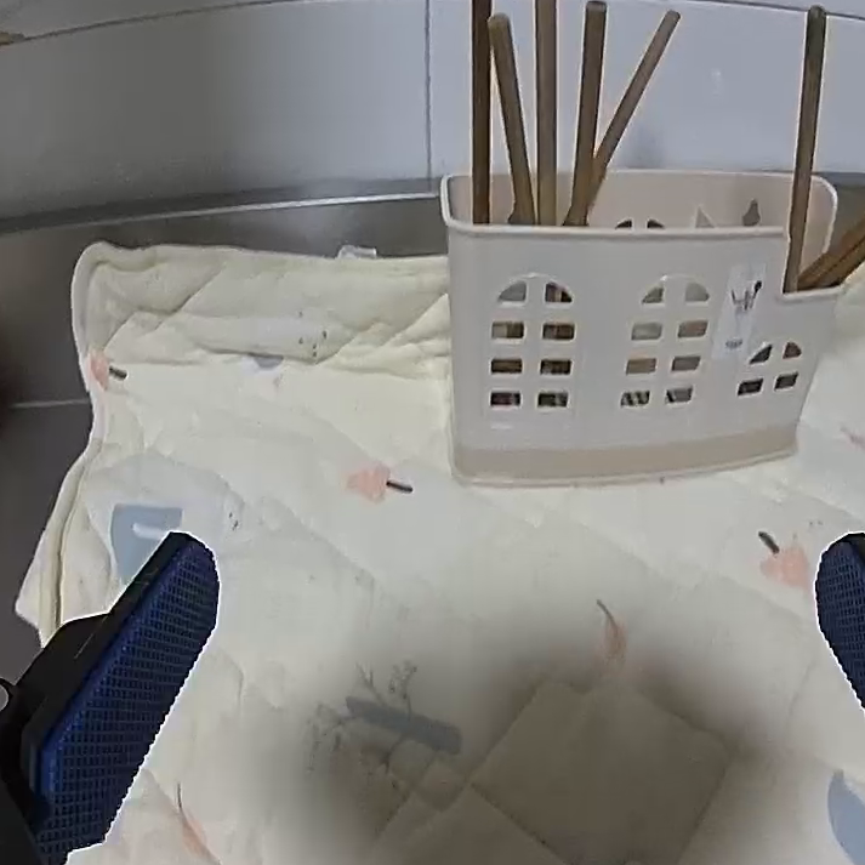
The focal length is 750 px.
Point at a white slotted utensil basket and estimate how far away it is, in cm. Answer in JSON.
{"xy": [641, 342], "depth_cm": 33.4}
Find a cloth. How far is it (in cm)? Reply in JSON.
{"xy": [519, 802], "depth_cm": 23.0}
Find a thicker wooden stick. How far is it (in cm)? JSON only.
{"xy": [586, 172], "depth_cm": 34.6}
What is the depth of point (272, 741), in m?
0.243
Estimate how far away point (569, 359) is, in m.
0.337
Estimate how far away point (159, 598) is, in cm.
8.9
